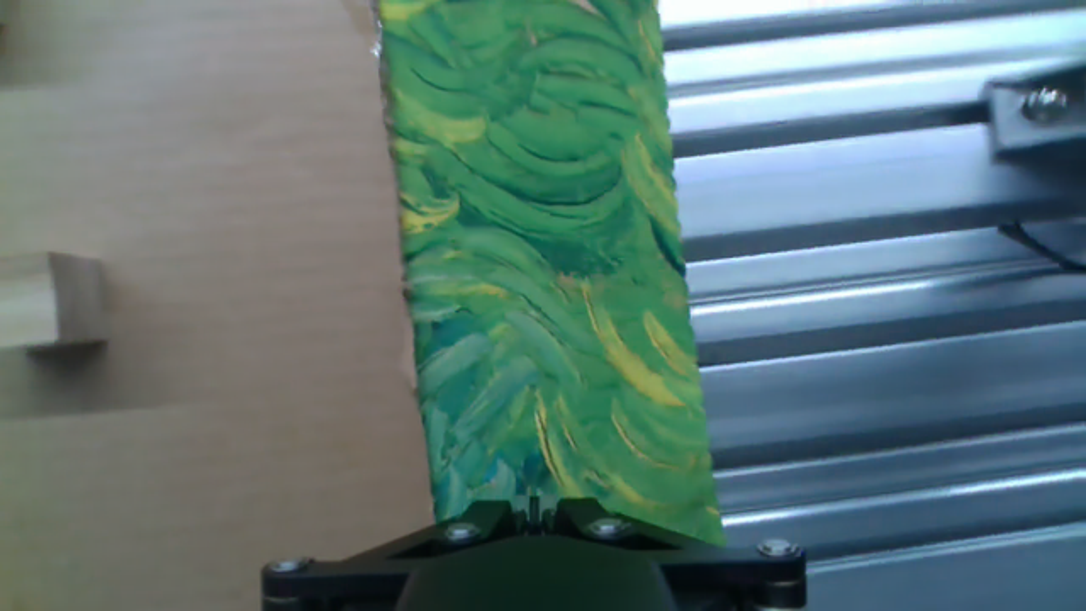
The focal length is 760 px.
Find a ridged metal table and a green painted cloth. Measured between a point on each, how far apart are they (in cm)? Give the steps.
Ridged metal table: at (883, 340), depth ~ 29.1 cm
Green painted cloth: at (535, 255), depth ~ 28.5 cm
Gap in the image plane ~ 13.5 cm
Depth gap = 29.1 - 28.5 = 0.6 cm
Total distance = sqrt(gap in the image plane**2 + depth gap**2) = sqrt(13.5**2 + 0.6**2) = 13.5 cm
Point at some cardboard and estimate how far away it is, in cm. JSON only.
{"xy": [202, 170], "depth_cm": 27.3}
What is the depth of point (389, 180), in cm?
27.8
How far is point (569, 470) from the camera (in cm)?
28.5
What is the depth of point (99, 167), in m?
0.271
